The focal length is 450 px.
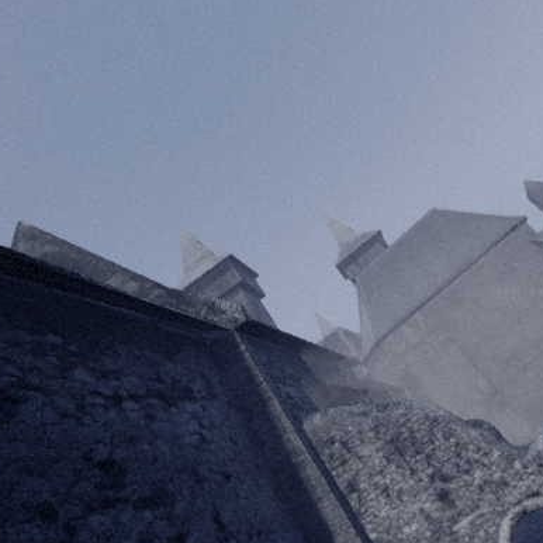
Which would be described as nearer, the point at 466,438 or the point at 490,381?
the point at 466,438

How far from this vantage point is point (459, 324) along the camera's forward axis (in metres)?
23.6

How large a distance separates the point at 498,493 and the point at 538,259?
17.7 metres

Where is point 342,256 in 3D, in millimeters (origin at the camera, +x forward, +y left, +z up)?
(35091, -5631, 1292)

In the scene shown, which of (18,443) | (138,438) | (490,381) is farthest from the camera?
(490,381)

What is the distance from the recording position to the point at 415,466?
8.59 metres

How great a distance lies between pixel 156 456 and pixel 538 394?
831 inches

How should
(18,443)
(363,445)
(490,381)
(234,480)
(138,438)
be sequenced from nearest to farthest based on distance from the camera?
(18,443) → (138,438) → (234,480) → (363,445) → (490,381)

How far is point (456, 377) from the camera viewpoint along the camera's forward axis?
2356cm

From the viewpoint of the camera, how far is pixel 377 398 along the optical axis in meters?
16.7

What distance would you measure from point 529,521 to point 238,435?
879cm

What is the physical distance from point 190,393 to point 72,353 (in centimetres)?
254

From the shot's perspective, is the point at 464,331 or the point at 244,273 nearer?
the point at 464,331

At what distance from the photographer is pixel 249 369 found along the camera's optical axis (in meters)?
9.68

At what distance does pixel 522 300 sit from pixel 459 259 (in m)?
3.69

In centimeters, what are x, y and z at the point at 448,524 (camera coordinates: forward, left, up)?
(822, -308, -430)

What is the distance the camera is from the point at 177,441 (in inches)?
263

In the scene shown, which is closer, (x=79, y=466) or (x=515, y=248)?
(x=79, y=466)

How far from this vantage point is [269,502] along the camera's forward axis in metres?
7.96

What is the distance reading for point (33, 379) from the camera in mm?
5054

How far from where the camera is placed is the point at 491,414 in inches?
878

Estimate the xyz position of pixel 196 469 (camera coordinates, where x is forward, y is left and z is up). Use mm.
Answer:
(6616, 1010, -2663)

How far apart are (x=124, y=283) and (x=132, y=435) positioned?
6.06 m
